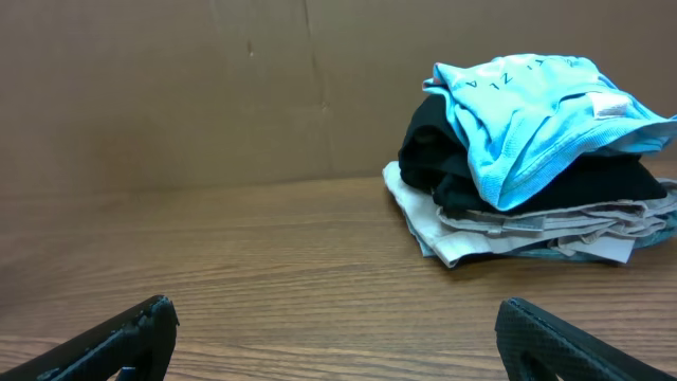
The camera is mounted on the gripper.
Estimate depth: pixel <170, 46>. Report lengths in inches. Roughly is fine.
22 inches
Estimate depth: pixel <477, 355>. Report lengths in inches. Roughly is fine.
11 inches
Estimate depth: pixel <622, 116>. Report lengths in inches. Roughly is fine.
11 inches
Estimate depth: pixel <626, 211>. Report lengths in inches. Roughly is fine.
13 inches
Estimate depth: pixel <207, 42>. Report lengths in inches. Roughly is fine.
22 inches
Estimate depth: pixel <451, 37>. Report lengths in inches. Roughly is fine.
21 inches
